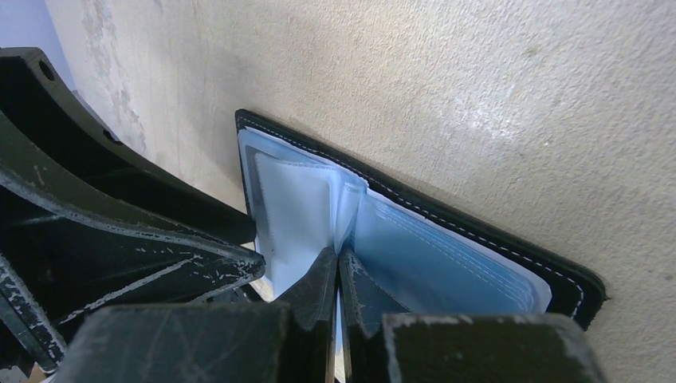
How far is it from the surface at (119, 215) over to the surface at (501, 124)?
Answer: Just about 4.9 in.
What's the distance to the surface at (275, 258) from the camera position?
Answer: Maybe 7.4 in.
I need the actual distance from the surface at (275, 258) to the surface at (225, 133), not the on-screen one.
Answer: 3.0 in
Tell me if the surface at (387, 115) is beyond 6.7 in from the camera.
Answer: Nope.
How much deeper does the surface at (225, 133) sit in the image than the surface at (501, 124)?
Answer: My estimate is 4.4 in.
How far away does the surface at (497, 104) sit from the point where this was shot?
Answer: It's roughly 3.3 in from the lens.
At what distance from the camera does the surface at (416, 254) appear?
Answer: I'd say 4.5 in.
In this photo, does the surface at (119, 215) lie less than 3 in from the point the shot was taken from?
Answer: Nope.
